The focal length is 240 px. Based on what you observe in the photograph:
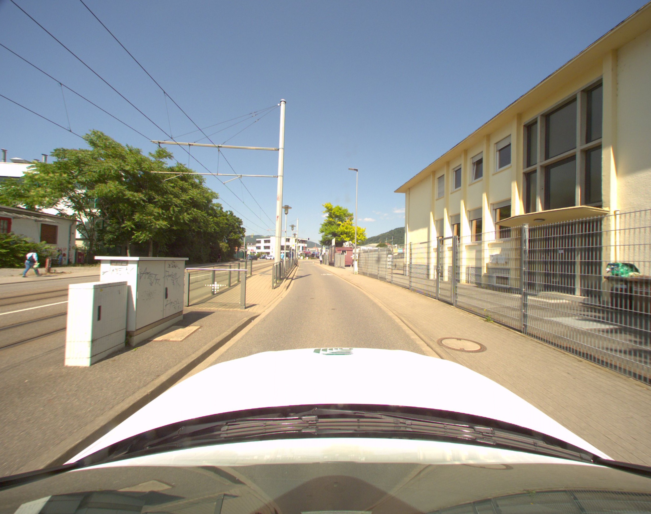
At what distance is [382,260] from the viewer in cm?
1571

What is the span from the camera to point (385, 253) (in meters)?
14.6

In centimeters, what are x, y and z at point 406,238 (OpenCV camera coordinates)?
(636, -138, 2026)

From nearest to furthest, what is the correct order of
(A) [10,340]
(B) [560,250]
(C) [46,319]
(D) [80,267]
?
(A) [10,340] < (C) [46,319] < (B) [560,250] < (D) [80,267]

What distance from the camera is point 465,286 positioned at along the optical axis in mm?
6656

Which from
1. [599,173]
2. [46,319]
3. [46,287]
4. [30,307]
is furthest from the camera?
[46,287]

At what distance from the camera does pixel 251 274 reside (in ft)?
49.1

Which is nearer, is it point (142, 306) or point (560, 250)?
point (142, 306)

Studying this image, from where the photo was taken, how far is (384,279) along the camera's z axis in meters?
14.8

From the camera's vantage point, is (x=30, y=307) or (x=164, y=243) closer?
(x=30, y=307)

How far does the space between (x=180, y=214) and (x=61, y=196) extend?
9717 mm

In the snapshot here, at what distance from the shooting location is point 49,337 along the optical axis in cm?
398

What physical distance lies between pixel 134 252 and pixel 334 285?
3202 centimetres

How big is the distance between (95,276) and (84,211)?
18700mm

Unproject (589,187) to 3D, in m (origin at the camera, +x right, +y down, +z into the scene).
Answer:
(8.06, -2.08, 7.57)

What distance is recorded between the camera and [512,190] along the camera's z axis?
32.5 feet

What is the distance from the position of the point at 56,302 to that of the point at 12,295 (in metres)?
2.65

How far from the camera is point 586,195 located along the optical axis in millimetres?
7614

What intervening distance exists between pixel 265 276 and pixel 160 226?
14.0 metres

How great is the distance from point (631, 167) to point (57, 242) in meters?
35.2

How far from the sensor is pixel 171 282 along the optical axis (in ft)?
15.6

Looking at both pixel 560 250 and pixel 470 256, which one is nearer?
pixel 560 250

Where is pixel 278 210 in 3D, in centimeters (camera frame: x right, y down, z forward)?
(-284, -245, 1339)
